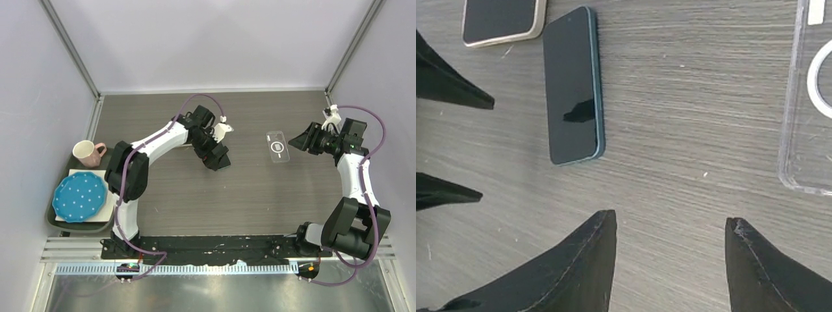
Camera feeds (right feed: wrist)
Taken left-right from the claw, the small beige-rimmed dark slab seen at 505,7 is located 19.1 cm left.
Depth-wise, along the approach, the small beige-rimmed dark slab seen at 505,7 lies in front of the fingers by 37.7 cm.
